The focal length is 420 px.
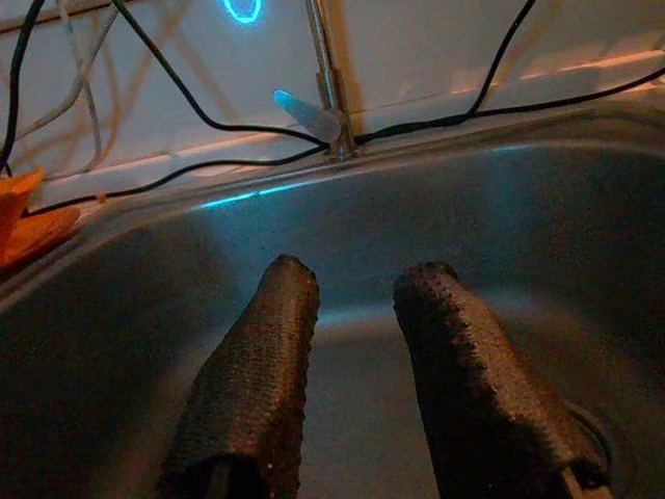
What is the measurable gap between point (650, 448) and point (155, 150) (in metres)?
0.532

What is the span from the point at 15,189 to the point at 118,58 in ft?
0.661

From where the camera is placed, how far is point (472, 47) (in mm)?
433

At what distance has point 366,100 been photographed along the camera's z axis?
1.509 feet

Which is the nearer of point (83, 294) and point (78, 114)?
point (83, 294)

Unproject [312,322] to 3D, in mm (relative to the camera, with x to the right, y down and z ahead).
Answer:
(-4, 16, 82)

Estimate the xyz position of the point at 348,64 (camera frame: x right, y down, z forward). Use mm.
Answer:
(19, -191, 443)

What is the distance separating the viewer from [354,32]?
0.429 meters

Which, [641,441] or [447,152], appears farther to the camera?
[447,152]

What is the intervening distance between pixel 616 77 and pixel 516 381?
49.3 centimetres

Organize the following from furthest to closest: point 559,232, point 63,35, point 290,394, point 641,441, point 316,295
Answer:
point 63,35 → point 559,232 → point 641,441 → point 316,295 → point 290,394

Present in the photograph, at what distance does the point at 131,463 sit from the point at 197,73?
38.1 cm

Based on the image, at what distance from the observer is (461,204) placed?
1.264 ft

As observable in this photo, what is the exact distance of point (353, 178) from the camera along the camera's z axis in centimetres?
39.6

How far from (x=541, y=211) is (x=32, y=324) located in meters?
0.406

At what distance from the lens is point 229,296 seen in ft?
1.400

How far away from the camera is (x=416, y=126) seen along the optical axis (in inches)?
17.80

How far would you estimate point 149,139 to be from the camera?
47.9cm

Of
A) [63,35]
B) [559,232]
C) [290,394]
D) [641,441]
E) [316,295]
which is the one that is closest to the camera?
[290,394]

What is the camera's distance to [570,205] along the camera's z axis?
0.339m

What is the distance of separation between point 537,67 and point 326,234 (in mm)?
288

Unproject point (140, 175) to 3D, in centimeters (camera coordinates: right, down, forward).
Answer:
(-22.5, -8.0, 48.9)
